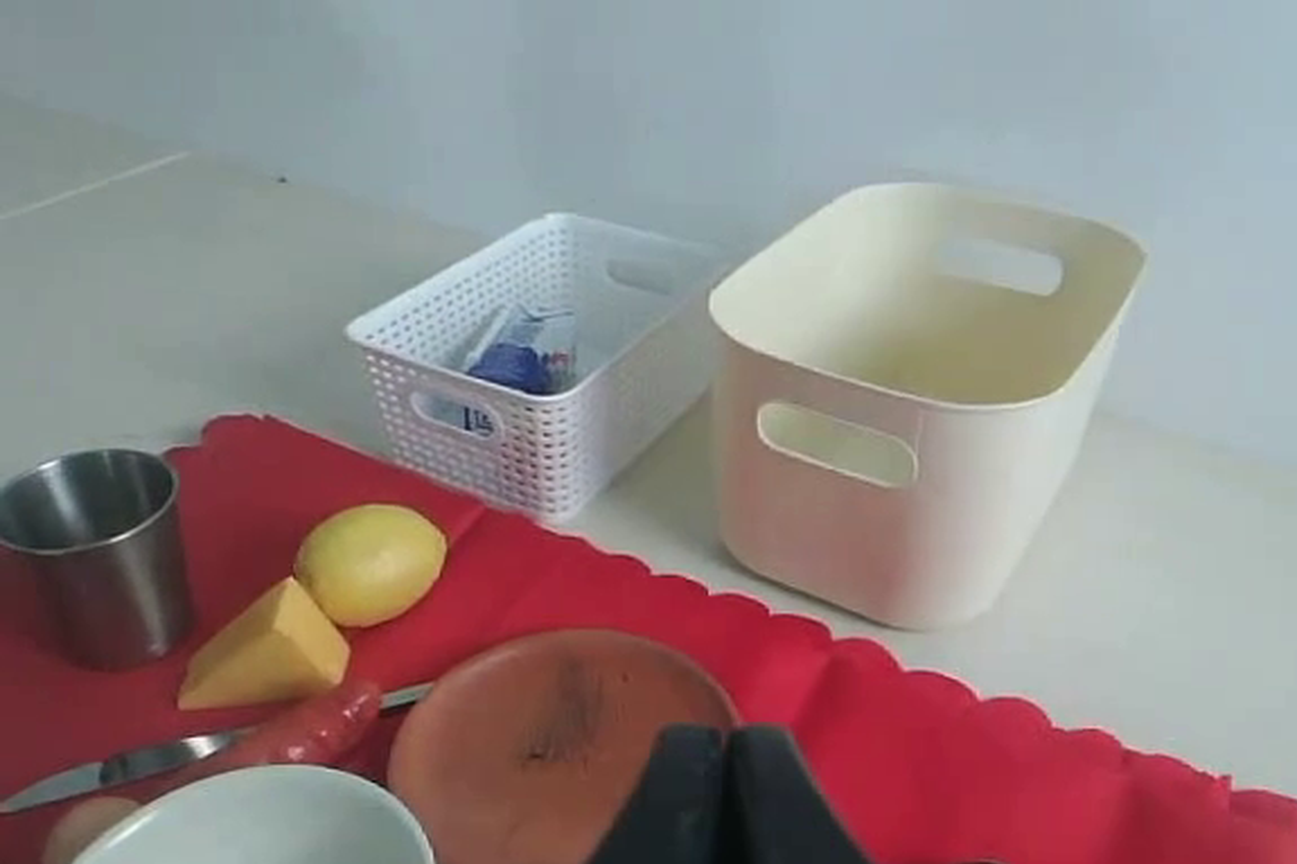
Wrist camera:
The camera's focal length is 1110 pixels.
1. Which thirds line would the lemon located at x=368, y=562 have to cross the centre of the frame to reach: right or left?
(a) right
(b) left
a
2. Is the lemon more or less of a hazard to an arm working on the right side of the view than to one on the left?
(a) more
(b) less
b
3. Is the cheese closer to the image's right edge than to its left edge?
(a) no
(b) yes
a
